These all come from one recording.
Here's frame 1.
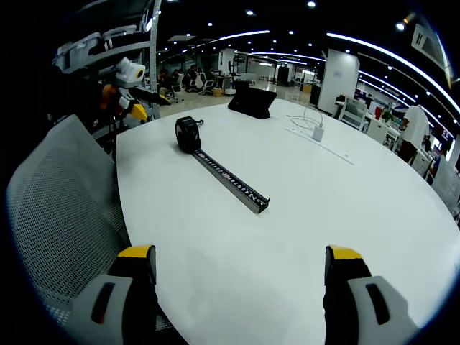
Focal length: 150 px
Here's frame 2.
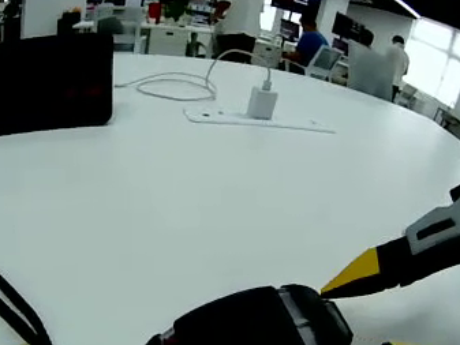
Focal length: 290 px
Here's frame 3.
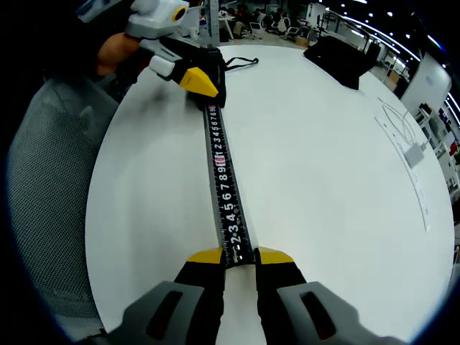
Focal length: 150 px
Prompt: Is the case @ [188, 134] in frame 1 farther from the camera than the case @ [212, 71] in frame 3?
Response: yes

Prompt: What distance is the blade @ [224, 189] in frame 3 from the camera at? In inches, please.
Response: 5.5 inches

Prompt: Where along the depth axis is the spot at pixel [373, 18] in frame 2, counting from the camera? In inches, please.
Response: 221.9 inches

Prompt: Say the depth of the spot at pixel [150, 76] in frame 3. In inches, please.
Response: 11.9 inches

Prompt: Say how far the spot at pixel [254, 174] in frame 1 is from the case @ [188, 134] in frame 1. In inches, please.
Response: 7.4 inches

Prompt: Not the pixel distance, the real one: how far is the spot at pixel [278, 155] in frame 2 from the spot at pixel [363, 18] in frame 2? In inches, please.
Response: 290.7 inches

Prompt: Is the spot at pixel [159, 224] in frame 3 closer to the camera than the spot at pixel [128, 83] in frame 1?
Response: yes

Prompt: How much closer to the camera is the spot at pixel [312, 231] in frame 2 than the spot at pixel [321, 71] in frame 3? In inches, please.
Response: 2.3 inches

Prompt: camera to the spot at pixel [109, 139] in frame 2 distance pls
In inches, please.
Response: 13.0 inches

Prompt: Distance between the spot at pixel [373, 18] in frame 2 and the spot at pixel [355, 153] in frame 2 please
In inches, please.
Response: 280.7 inches

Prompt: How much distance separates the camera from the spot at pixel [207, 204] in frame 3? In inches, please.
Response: 5.8 inches

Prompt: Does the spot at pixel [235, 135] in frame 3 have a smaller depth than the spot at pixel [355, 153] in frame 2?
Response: yes

